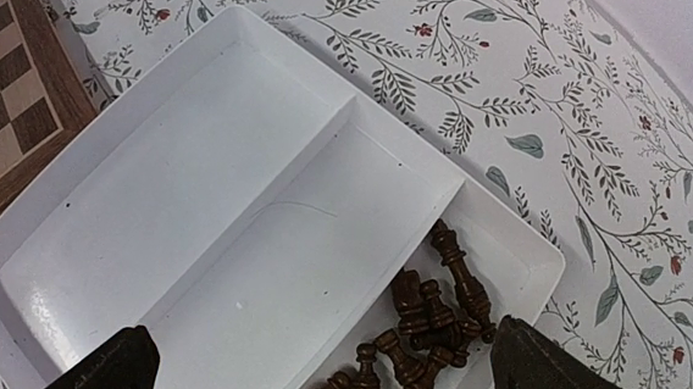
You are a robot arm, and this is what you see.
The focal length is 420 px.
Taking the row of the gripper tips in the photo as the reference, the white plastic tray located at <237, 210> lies above it.
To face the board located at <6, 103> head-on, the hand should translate 21.6 centimeters left and 1.1 centimeters up.
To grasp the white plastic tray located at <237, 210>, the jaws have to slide left.
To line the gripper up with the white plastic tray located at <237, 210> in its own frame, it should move 4.7 centimeters left and 5.2 centimeters down.
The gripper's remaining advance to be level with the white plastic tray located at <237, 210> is 13.7 centimeters.
